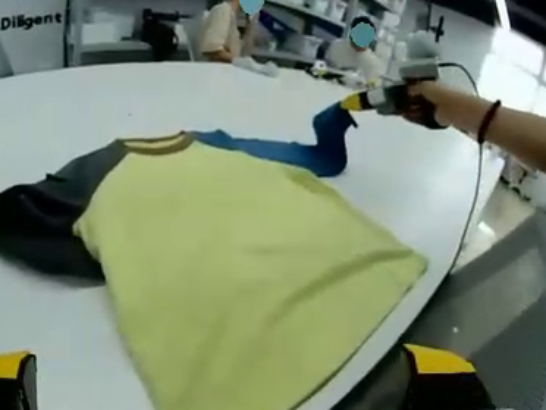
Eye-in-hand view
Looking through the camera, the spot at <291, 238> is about 14.1 in away.
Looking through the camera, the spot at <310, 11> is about 113.4 in away.
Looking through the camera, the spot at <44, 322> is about 7.3 in away.
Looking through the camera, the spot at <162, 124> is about 21.9 in away.
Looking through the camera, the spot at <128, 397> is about 6.5 in away.
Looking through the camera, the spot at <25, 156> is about 14.3 in away.
